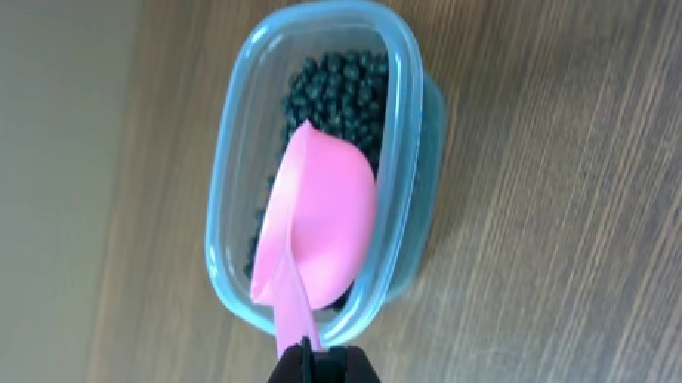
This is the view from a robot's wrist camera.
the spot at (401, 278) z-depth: 25.1 cm
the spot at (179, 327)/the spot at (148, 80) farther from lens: the spot at (148, 80)
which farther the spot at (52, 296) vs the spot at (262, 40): the spot at (52, 296)
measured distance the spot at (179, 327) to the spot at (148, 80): 24.3 cm
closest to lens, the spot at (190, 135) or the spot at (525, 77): the spot at (525, 77)
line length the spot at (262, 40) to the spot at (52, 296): 38.5 cm
